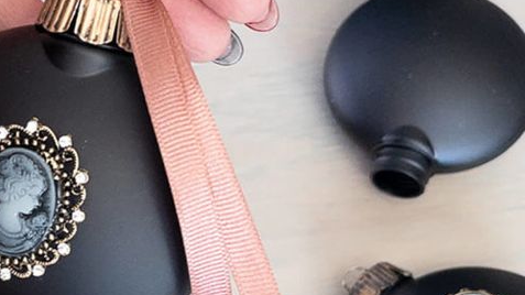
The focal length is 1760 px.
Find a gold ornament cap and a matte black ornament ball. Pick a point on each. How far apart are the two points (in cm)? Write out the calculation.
Gold ornament cap: pixel (84, 17), depth ~ 41.4 cm
Matte black ornament ball: pixel (37, 193), depth ~ 40.2 cm
Offset across the image ~ 4.3 cm
Depth offset = 41.4 - 40.2 = 1.2 cm
Distance = sqrt(offset across the image**2 + depth offset**2) = sqrt(4.3**2 + 1.2**2) = 4.5 cm
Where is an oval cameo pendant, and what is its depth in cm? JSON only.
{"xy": [21, 200], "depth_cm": 40.2}
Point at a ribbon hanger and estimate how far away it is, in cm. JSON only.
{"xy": [194, 124], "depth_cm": 40.8}
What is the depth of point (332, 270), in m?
0.523
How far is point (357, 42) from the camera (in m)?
0.528
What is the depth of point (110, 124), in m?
0.406
